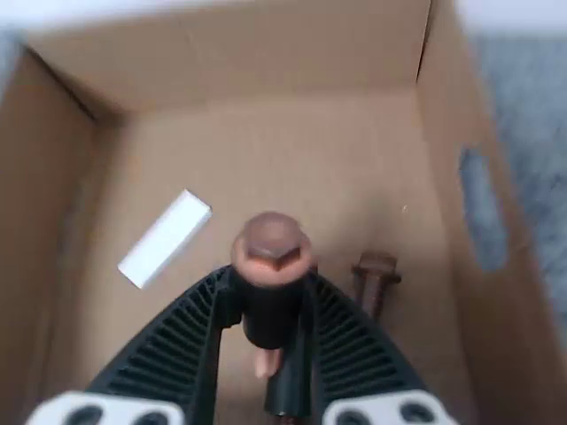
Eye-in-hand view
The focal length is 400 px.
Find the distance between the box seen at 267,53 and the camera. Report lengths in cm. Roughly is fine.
around 20 centimetres

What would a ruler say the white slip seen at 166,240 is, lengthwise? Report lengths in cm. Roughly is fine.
around 5 centimetres

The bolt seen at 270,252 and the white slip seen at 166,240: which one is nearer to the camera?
the bolt

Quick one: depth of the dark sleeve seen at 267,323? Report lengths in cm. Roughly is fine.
around 12 centimetres

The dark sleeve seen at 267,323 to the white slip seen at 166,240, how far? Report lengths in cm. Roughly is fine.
around 10 centimetres

